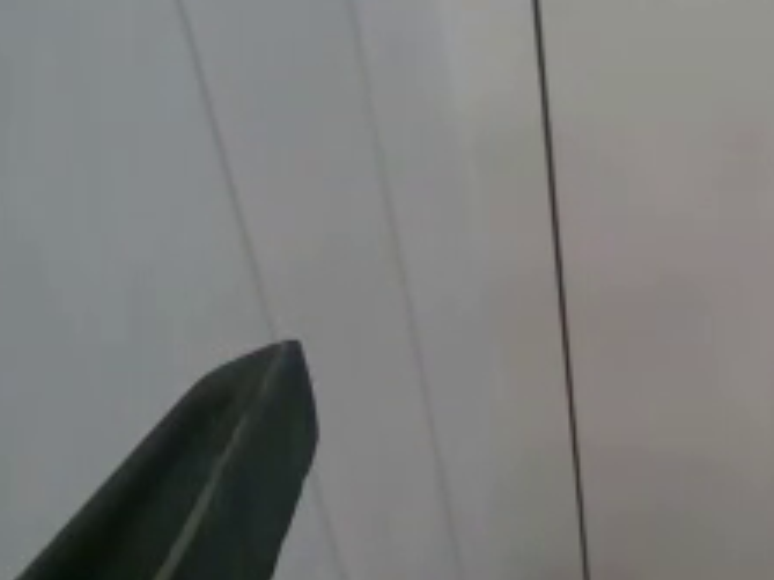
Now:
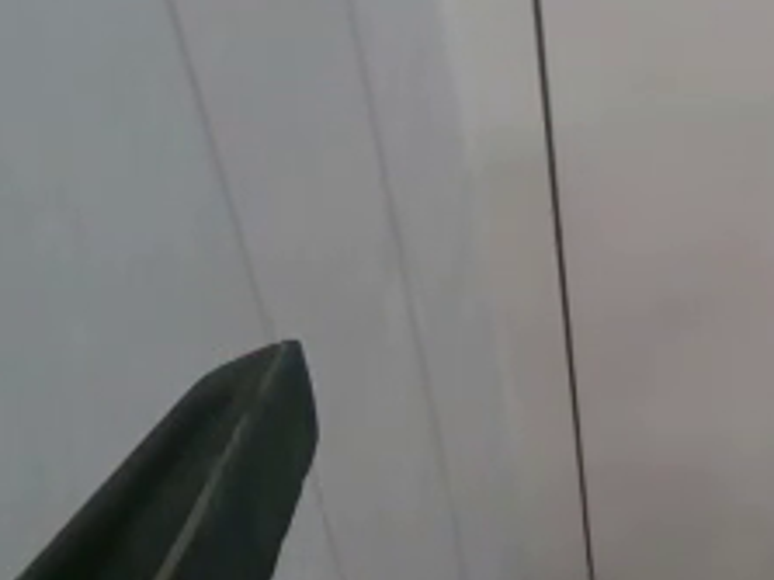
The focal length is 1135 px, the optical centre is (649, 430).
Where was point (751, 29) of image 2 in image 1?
[742, 174]
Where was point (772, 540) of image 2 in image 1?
out of view
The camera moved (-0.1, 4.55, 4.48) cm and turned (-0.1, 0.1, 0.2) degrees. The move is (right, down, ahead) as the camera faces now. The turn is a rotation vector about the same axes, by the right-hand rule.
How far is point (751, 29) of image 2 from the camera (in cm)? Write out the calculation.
Match in image 1: (742, 174)
Lens distortion: small
With the camera's turn undone = (742, 174) rotated by (0.1, -0.1, -0.2) degrees = (739, 172)
Disparity in y = 172 - 29 = 143 px
Pixels from centre = 172 - 430 = -258 px
Depth = (focal length × move down - pixels from centre × move ahead) / disparity = (1135 × 4.55 - (-258) × 4.48) / 143 = (5164.25 - (-1155.84)) / 143 = 6320.09 / 143 = 44.2 cm
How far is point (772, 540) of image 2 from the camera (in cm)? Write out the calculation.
Match in image 1: out of view, so can't triangulate
Depth by eye ≈ 60.8 cm
